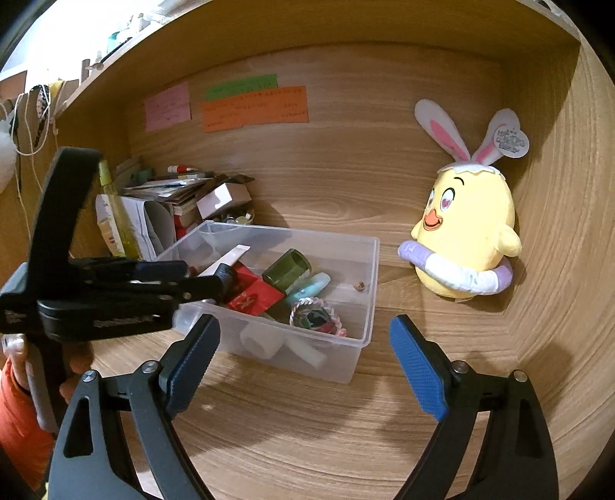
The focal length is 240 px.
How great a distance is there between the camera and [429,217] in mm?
267

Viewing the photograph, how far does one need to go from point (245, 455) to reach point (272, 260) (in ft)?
0.846

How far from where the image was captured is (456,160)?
27.5cm

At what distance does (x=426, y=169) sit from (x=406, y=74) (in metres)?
0.155

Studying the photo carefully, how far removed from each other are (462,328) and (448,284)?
0.248ft

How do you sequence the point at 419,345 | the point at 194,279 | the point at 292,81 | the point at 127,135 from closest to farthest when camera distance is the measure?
the point at 419,345 → the point at 194,279 → the point at 292,81 → the point at 127,135

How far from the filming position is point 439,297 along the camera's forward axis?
0.284m

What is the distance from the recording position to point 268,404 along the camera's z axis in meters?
0.182

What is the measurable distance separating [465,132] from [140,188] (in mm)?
577

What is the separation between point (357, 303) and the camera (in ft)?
0.953

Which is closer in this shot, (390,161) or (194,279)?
(194,279)

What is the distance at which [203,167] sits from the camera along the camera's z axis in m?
0.428

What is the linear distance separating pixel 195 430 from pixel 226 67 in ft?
1.690

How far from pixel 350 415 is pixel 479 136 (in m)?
0.407

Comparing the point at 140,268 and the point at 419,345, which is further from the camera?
the point at 140,268

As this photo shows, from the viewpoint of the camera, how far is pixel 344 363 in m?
0.176

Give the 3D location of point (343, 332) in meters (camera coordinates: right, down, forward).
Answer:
(0.042, 0.080, 0.235)

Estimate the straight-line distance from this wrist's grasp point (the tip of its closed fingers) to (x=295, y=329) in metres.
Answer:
0.045

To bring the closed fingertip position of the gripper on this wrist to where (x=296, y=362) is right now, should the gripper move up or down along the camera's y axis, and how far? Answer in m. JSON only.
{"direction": "down", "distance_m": 0.060}

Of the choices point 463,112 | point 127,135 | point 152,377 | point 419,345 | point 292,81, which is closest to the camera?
point 152,377

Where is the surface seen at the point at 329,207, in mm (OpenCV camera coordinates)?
(45, -82, 404)

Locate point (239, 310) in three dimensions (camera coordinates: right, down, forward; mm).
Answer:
(-69, 60, 246)

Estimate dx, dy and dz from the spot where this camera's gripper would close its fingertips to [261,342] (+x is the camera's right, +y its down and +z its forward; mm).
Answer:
(-38, 40, 66)

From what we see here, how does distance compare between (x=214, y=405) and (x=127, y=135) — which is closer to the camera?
(x=214, y=405)

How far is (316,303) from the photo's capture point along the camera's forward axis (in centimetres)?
26.6

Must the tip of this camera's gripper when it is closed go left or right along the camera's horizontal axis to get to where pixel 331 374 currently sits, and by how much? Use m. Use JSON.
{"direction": "right", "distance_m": 0.024}

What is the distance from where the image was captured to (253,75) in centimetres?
31.0
